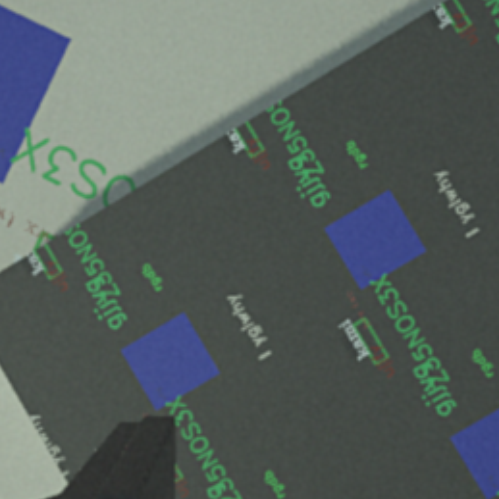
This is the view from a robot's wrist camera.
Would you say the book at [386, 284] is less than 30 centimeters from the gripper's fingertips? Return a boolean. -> true
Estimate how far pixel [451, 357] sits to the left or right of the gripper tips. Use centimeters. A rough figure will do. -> 5 centimeters right to line up with pixel [451, 357].
